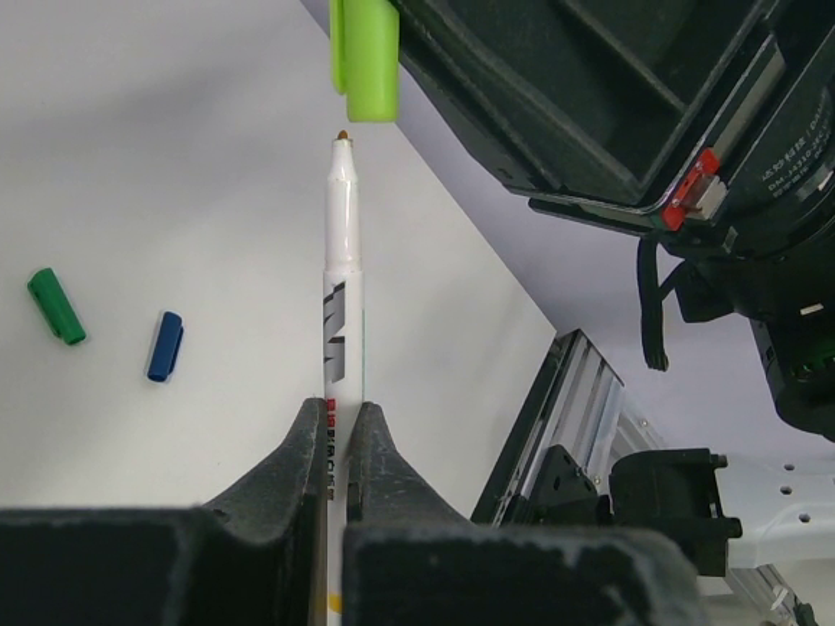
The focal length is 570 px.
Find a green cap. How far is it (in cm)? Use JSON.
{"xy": [362, 25], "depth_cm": 11.3}
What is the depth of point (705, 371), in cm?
64.7
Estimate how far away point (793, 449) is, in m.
0.65
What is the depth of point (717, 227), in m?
0.17
